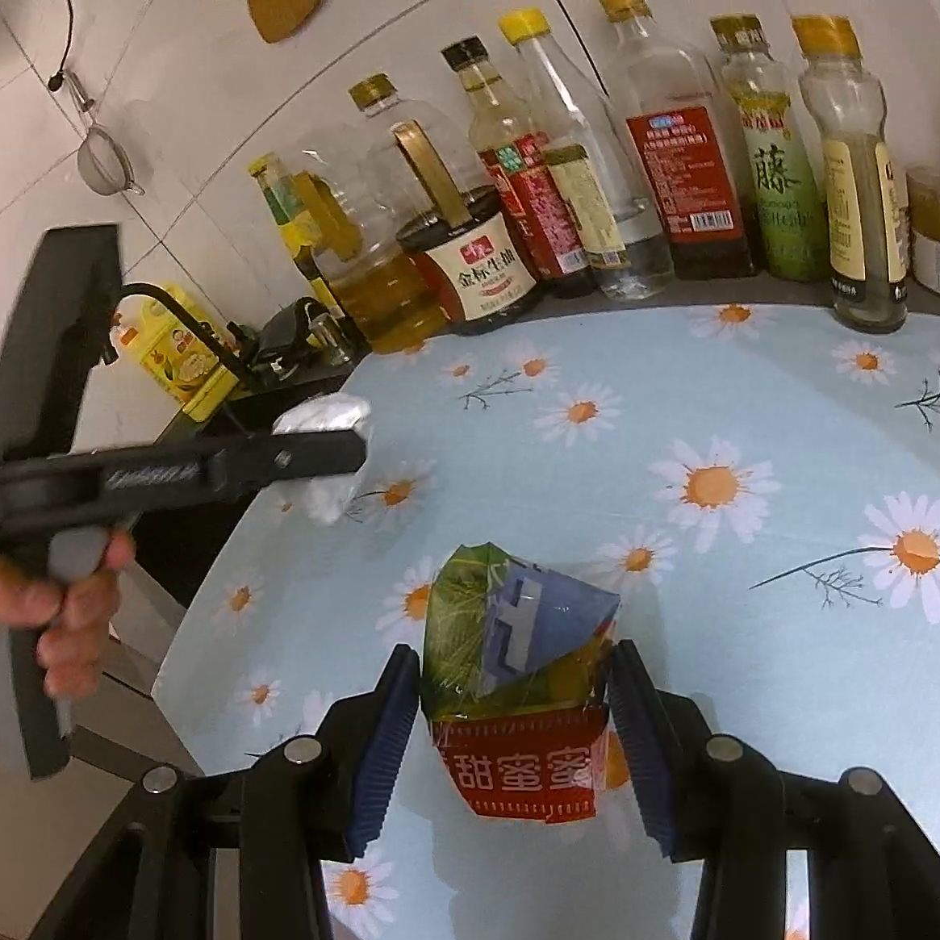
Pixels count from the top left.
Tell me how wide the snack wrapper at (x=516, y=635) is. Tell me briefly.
Around 1.7 inches, I'd say.
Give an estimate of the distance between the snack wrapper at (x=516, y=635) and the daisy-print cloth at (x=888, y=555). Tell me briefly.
~6.5 inches
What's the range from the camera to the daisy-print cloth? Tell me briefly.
Approximately 6.4 inches.
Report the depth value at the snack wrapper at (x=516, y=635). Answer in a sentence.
The snack wrapper at (x=516, y=635) sits about 4.5 inches away.
